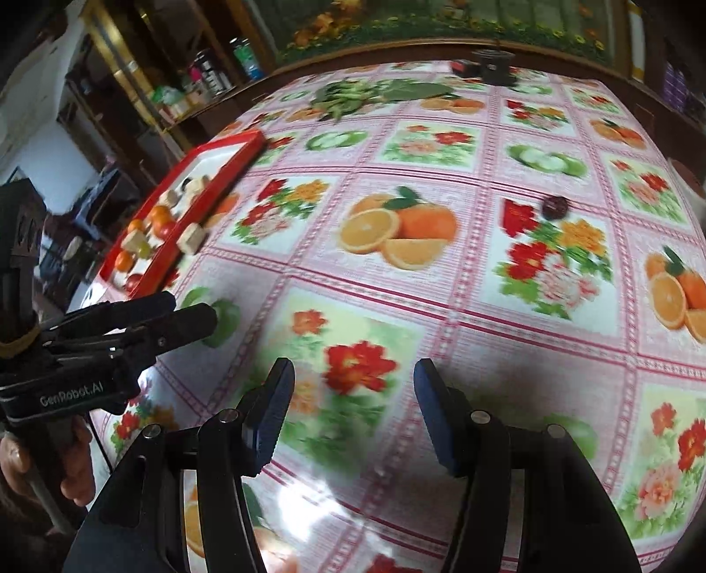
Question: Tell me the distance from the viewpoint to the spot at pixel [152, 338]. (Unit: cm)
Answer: I'd say 10.1 centimetres.

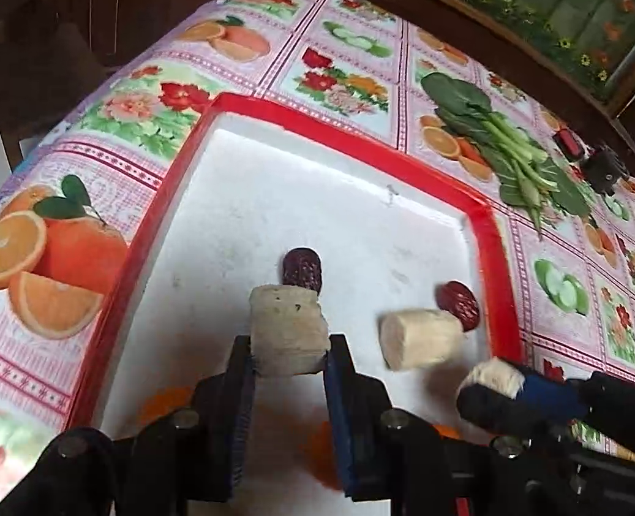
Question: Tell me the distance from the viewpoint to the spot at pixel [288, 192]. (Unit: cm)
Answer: I'd say 22.0 centimetres.

